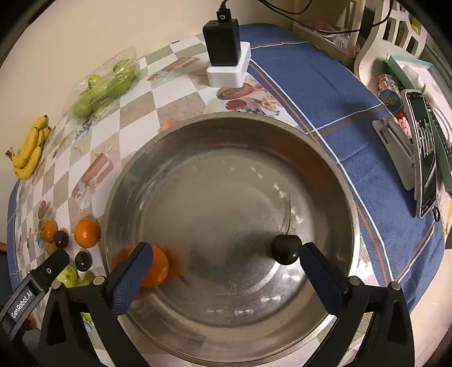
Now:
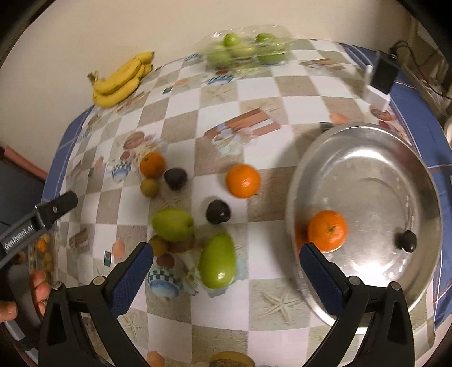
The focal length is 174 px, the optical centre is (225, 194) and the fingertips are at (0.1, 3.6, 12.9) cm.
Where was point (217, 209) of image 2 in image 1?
[79, 260]
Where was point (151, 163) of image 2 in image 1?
[47, 231]
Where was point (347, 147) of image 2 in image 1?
[164, 163]
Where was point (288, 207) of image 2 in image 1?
[103, 253]
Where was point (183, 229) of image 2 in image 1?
[66, 279]
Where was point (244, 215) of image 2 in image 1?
[100, 259]
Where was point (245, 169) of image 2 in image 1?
[82, 223]
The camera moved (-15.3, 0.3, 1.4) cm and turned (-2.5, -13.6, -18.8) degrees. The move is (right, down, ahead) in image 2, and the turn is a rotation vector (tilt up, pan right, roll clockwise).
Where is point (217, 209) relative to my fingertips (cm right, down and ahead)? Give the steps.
Match in image 1: (79, 260)
Lens distortion: too large to triangulate
Depth ≈ 17.6 cm
Right of the camera = (x - centre x) · depth / focal length = (217 - 225) · 17.6 / 174 = -0.8 cm
Down from the camera = (y - centre y) · depth / focal length = (209 - 194) · 17.6 / 174 = 1.5 cm
Offset = (right, down, depth) - fingertips = (-0.8, 1.5, 17.6) - (0.1, 3.6, 12.9) = (-0.9, -2.1, 4.7) cm
If I closed now, would that point be between the fingertips? no
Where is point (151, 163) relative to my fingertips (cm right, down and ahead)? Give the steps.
Match in image 1: (47, 231)
Lens distortion: too large to triangulate
Depth ≈ 21.2 cm
Right of the camera ≈ -9.7 cm
Down from the camera ≈ -4.1 cm
Offset = (right, down, depth) - fingertips = (-9.7, -4.1, 21.2) - (0.1, 3.6, 12.9) = (-9.8, -7.7, 8.3) cm
If I closed now, would that point be between the fingertips? no
